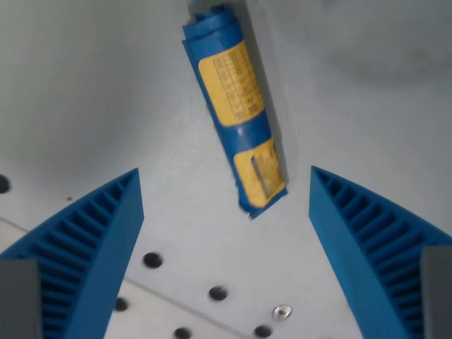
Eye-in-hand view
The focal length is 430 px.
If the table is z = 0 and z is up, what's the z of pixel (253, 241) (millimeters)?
Its height is 0 millimeters.
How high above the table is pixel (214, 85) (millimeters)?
Its height is 26 millimeters.
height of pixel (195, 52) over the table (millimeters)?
Its height is 21 millimeters.
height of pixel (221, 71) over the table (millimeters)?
It's 28 millimeters up.
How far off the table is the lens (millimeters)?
The camera is at 308 millimeters.
